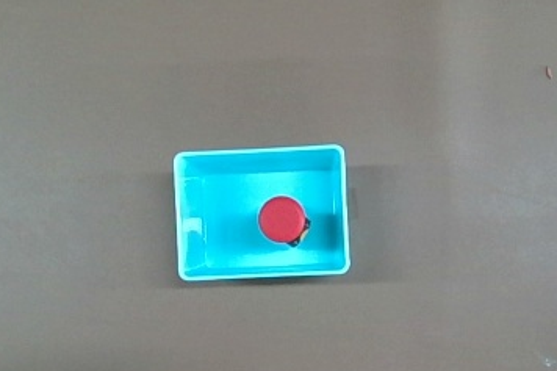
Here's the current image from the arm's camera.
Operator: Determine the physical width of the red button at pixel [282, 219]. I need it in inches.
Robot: 1.6 inches
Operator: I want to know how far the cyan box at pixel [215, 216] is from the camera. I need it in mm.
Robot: 578 millimeters
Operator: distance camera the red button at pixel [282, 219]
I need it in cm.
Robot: 49.9 centimeters
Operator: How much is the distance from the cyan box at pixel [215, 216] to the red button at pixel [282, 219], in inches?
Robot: 4.1 inches
